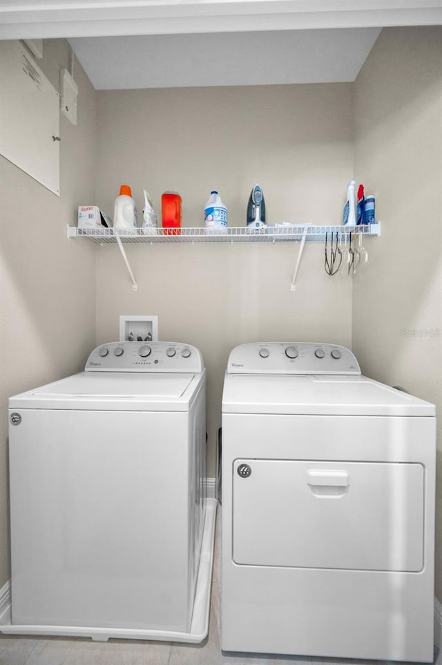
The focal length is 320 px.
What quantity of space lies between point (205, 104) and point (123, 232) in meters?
1.02

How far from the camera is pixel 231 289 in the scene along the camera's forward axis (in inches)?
81.6

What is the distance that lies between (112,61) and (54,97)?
0.51 meters

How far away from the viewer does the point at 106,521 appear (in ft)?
3.82

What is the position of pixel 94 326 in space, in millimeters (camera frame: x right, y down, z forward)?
(-829, -38, 2117)

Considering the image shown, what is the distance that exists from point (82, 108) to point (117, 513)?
2.15 metres

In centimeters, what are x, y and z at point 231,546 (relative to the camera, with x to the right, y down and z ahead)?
(3, 74, 112)

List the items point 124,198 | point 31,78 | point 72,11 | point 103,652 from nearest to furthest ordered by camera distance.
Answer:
point 72,11, point 103,652, point 31,78, point 124,198

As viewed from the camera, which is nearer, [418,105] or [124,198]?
[418,105]

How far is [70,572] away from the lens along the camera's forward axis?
3.88 ft

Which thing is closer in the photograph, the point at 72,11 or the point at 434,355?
the point at 72,11

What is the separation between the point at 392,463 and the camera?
3.54 ft

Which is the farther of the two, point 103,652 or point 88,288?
point 88,288

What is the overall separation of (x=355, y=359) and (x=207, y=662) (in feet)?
4.75

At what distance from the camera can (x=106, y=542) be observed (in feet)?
3.83

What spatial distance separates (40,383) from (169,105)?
1842 mm

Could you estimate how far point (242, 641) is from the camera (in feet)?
3.72

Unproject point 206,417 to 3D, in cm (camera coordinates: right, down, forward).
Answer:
(-9, 55, 210)

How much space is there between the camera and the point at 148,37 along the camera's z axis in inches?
67.0

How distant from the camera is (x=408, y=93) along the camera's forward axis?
1.41 m

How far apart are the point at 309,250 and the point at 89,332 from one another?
1482 mm

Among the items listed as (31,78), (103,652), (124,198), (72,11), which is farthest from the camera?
(124,198)

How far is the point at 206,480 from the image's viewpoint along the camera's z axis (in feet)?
6.70
